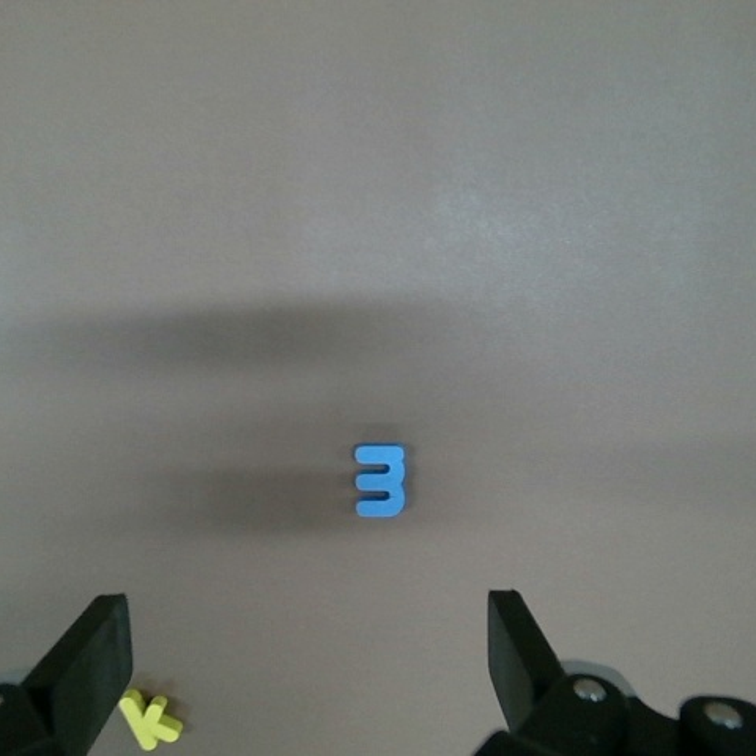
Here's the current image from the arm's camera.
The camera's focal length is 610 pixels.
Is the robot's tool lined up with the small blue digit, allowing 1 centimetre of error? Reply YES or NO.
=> NO
